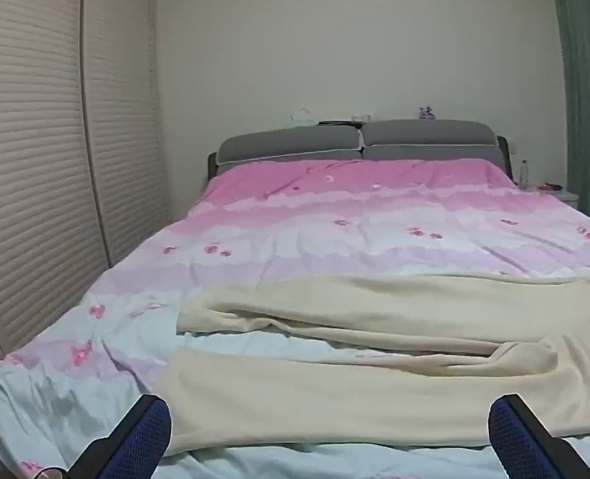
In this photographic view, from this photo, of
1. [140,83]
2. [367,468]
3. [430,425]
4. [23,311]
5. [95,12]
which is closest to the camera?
[367,468]

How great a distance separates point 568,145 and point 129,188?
2.996 metres

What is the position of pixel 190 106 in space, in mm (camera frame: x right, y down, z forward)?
(-756, -971, 2611)

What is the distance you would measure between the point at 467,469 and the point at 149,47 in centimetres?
291.2

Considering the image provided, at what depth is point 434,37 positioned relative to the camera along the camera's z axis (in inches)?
90.34

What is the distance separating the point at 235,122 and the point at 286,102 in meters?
0.375

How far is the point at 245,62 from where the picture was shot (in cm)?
250.4

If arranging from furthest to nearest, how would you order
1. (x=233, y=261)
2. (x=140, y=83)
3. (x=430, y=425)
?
(x=140, y=83), (x=233, y=261), (x=430, y=425)

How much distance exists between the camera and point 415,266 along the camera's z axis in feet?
2.714

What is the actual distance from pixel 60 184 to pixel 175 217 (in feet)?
4.255

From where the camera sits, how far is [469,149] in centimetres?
215.0

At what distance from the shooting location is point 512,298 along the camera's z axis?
2.207ft

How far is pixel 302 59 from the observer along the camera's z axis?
2.463 metres

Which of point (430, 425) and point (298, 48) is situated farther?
point (298, 48)

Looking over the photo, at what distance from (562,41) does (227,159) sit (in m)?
2.525

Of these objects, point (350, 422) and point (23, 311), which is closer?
point (350, 422)

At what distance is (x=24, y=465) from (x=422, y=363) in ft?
2.136

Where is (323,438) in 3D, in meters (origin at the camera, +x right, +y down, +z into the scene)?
(0.029, 0.221, 0.390)

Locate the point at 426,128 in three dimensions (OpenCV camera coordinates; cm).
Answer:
(80.5, -71.2, 225.5)

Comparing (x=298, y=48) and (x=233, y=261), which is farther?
(x=298, y=48)

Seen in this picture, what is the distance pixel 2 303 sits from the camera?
1102 mm

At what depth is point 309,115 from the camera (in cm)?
251.4

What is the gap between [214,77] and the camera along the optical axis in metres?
2.545
